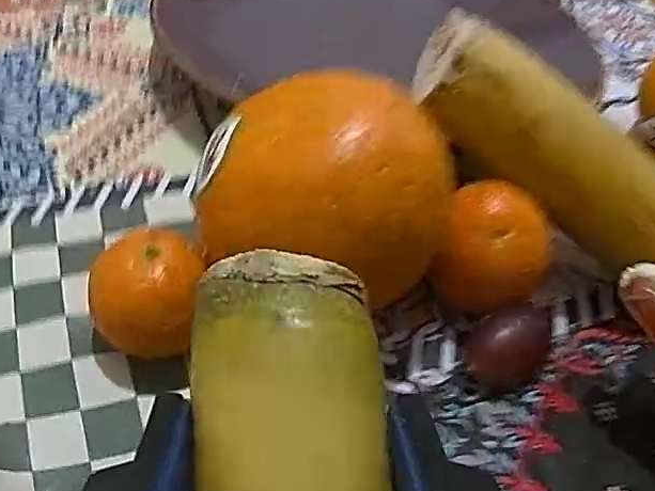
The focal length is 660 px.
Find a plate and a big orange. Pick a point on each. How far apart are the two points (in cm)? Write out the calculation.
Plate: pixel (260, 10), depth ≈ 28.0 cm
Big orange: pixel (325, 163), depth ≈ 14.6 cm
Gap across the image ≈ 9.0 cm
Depth gap = 28.0 - 14.6 = 13.4 cm
Straight-line distance = √(gap across the image² + depth gap²) = √(9.0² + 13.4²) = 16.1 cm
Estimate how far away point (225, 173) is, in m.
0.15
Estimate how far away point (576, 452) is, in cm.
15.8
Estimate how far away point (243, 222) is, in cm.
15.0
